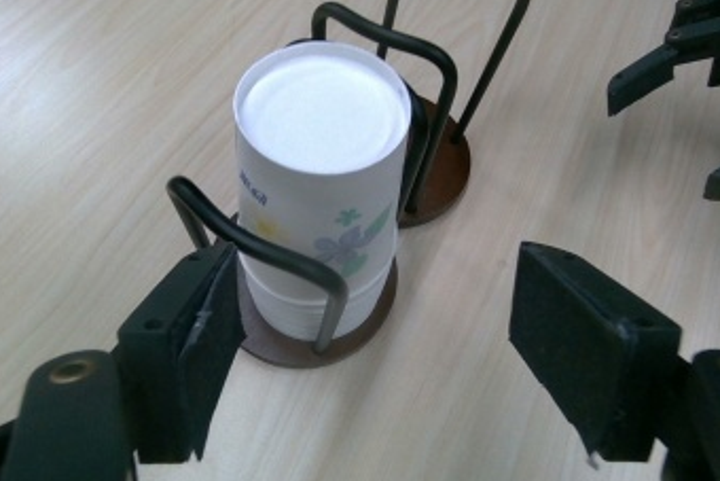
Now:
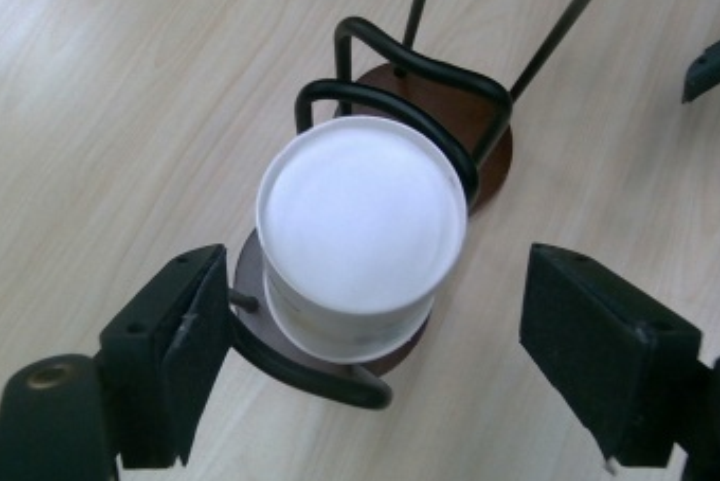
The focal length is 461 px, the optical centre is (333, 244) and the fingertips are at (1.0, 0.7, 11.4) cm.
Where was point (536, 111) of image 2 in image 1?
[492, 137]
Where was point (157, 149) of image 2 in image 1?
[147, 151]
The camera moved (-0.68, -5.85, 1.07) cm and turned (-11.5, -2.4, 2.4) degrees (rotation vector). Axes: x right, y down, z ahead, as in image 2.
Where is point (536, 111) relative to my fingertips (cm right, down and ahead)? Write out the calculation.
In image 1: (492, 137)
Lens distortion: small
With the camera's turn undone = (492, 137) rotated by (11.5, 2.4, -2.4) degrees = (520, 23)
Shift in y = 23 − 111 = -88 px
Pixels from centre = 23 − 244 = -221 px
Depth = (focal length × move down − pixels from centre × move ahead) ÷ shift = (461 × (-5.85) − (-221) × 1.07) ÷ (-88) = (-2696.85 − (-236.47)) ÷ (-88) = -2460.38 ÷ (-88) = 28.0 cm
Right of the camera ≈ 12.5 cm
Down from the camera ≈ -8.1 cm
From the fingertips = (right, down, depth) − fingertips = (12.5, -8.1, 28.0) − (1.0, 0.7, 11.4) = (11.5, -8.8, 16.6) cm
Between the fingers? no
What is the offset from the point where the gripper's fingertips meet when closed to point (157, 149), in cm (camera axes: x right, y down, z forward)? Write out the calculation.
In image 1: (147, 151)
Lens distortion: small
With the camera's turn undone = (147, 151) rotated by (11.5, 2.4, -2.4) degrees = (153, 60)
Shift in y = 60 − 149 = -89 px
Pixels from centre = 60 − 244 = -184 px
Depth = (focal length × move down − pixels from centre × move ahead) ÷ shift = (461 × (-5.85) − (-184) × 1.07) ÷ (-89) = (-2696.85 − (-196.88)) ÷ (-89) = -2499.97 ÷ (-89) = 28.1 cm
Right of the camera = (x − centre x) × depth ÷ focal length = (157 − 333) × 28.1 ÷ 461 = -10.7 cm
Down from the camera = (y − centre y) × depth ÷ focal length = (149 − 244) × 28.1 ÷ 461 = -5.8 cm
From the fingertips = (right, down, depth) − fingertips = (-10.7, -5.8, 28.1) − (1.0, 0.7, 11.4) = (-11.7, -6.5, 16.7) cm
Between the fingers? no
